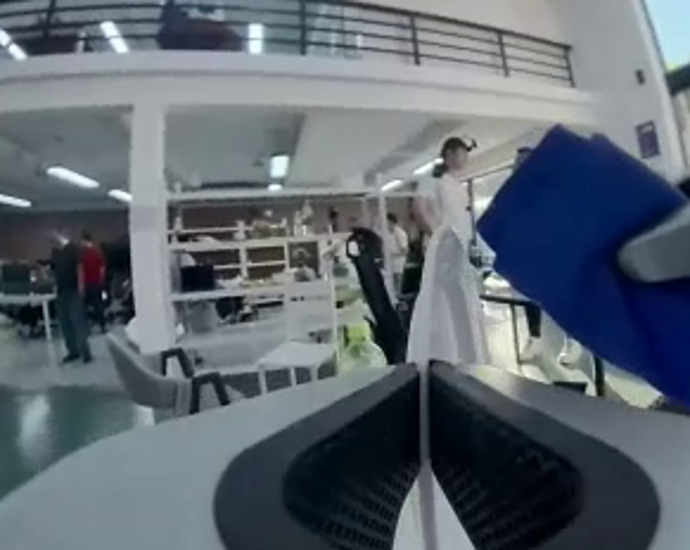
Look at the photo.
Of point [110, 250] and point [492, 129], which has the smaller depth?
point [492, 129]

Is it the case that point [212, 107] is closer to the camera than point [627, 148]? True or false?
true

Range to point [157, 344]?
2.92m

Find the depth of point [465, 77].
3.27m

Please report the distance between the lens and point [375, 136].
4.12m

